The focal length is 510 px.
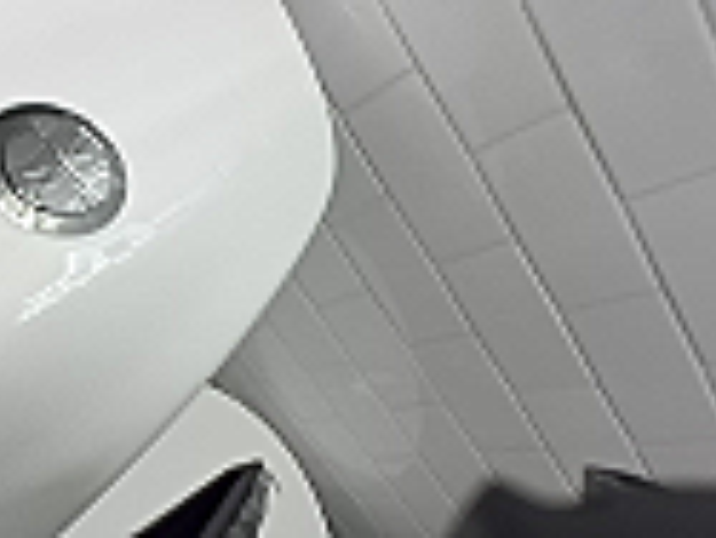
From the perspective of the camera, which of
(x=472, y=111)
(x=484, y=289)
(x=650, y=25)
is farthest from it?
(x=484, y=289)

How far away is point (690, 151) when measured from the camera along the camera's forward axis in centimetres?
33.3

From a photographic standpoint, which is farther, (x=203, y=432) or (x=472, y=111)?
(x=203, y=432)

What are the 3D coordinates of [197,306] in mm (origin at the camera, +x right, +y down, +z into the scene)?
(-77, 18, 241)

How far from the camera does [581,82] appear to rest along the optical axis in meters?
0.336

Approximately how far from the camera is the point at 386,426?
62.7cm

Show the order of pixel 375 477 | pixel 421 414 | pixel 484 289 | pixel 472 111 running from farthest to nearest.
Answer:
pixel 375 477
pixel 421 414
pixel 484 289
pixel 472 111

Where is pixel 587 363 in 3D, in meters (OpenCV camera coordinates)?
(0.196, 0.082, 0.455)

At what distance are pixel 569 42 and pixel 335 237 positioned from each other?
250mm

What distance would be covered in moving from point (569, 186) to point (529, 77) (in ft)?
0.268

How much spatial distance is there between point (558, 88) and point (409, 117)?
0.338 ft

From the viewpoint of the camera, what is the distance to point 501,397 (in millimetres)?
519

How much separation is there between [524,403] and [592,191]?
233 mm

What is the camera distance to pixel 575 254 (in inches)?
15.84

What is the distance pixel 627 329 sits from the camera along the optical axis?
0.419 m

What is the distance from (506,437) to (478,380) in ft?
0.261

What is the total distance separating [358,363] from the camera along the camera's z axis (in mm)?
586

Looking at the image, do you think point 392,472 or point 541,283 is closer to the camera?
point 541,283

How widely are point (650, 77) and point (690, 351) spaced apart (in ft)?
0.702

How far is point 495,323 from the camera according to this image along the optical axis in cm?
47.2

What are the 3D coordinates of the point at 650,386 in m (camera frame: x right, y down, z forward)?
(0.241, 0.098, 0.440)

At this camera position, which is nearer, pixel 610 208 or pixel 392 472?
pixel 610 208

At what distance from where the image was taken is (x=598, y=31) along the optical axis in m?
0.318
